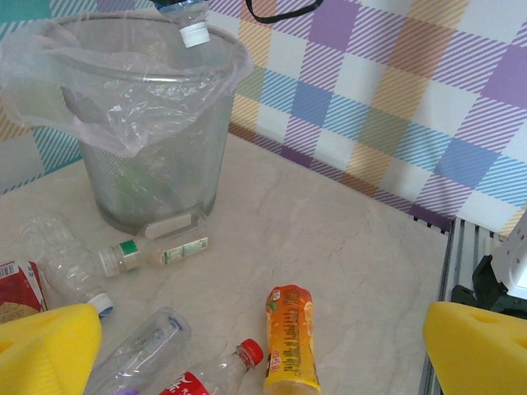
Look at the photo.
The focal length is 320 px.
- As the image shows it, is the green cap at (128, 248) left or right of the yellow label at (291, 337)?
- Left
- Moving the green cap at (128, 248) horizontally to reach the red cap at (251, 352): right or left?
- Right
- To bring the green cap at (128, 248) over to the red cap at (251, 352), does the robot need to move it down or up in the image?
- Down
